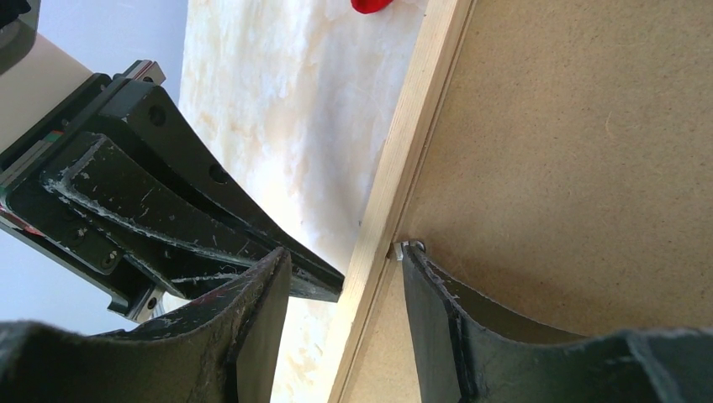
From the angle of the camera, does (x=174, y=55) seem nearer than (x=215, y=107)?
No

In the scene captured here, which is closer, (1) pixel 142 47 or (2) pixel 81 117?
(2) pixel 81 117

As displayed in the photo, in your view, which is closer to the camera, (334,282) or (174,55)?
(334,282)

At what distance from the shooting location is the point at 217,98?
0.386m

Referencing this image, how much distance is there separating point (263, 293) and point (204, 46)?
1.363 feet

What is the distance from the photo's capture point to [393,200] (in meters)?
0.147

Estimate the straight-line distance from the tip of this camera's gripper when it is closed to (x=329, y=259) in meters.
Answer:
0.072

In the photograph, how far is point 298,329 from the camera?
25.1cm

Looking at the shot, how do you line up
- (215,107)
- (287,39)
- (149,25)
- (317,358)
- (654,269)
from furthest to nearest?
1. (149,25)
2. (215,107)
3. (287,39)
4. (317,358)
5. (654,269)

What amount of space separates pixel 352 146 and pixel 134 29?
495mm

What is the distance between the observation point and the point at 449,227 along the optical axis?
0.447 feet

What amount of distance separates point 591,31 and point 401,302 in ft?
0.384

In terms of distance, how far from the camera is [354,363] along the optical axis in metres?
0.180

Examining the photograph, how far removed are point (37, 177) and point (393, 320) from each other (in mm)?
139

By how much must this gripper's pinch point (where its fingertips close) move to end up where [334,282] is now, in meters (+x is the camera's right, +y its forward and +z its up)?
(-0.007, 0.024, -0.017)

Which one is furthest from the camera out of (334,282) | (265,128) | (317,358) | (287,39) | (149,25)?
(149,25)

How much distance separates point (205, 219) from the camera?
14.5 centimetres

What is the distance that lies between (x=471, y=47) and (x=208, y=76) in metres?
0.369

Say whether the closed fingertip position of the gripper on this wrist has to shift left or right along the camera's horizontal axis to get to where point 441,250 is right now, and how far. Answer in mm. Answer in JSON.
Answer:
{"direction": "right", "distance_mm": 36}

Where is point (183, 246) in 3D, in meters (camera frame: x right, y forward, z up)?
(-0.067, 0.139, -0.016)

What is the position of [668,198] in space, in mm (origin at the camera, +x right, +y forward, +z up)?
(74, 86, 1)

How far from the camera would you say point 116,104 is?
0.125m

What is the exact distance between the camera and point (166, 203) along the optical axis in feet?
0.443

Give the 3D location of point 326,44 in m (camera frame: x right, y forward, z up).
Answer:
(-0.018, 0.220, 0.096)

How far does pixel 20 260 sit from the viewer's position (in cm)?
56.0

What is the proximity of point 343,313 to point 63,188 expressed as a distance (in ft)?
0.396

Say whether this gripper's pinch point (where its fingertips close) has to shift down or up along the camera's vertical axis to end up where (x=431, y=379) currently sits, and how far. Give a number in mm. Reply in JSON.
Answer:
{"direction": "down", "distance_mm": 28}
